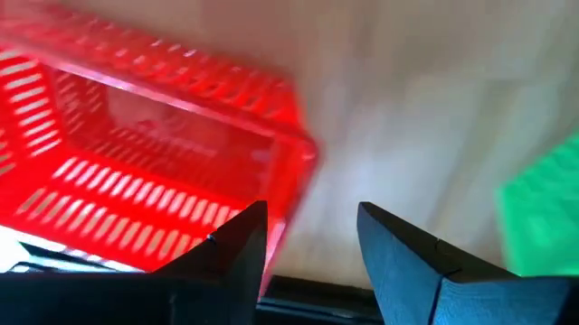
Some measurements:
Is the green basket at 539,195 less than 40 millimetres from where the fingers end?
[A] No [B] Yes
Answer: [A]
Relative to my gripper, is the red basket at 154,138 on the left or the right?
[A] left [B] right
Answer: [A]
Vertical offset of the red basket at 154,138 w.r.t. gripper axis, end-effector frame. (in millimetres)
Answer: up 13 millimetres
